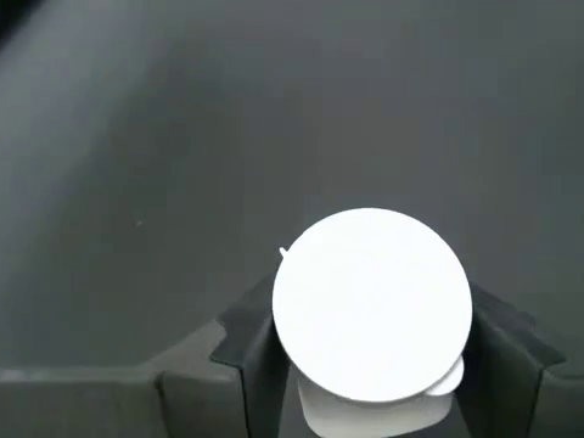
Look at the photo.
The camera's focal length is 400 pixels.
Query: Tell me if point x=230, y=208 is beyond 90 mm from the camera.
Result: yes
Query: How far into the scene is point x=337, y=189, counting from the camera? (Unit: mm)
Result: 191
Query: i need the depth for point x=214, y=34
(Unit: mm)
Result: 271
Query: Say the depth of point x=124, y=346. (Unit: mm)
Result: 188
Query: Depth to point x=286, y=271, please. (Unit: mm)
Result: 82
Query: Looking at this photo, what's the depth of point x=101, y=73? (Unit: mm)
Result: 288
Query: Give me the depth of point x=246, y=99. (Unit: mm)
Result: 236
